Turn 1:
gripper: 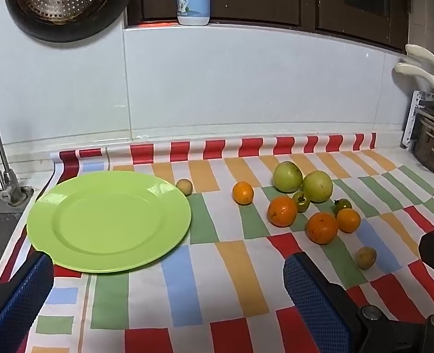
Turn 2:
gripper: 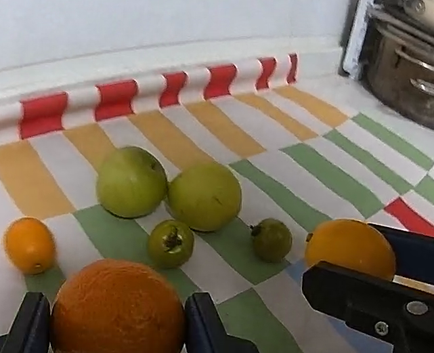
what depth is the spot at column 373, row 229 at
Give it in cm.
around 16.4 cm
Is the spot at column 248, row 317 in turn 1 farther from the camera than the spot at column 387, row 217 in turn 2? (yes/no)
no
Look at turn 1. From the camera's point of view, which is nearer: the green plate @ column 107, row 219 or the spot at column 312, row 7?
the green plate @ column 107, row 219
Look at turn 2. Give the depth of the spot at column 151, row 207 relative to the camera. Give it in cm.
around 28.3 cm
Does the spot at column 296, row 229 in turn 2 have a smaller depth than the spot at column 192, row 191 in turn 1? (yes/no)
yes
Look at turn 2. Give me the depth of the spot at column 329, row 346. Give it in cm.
around 23.6 cm
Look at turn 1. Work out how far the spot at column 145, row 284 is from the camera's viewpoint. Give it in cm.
around 27.5 cm
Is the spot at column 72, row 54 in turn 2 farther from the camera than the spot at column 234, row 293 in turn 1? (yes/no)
yes
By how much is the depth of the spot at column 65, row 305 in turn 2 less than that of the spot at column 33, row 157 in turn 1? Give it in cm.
35.0 cm
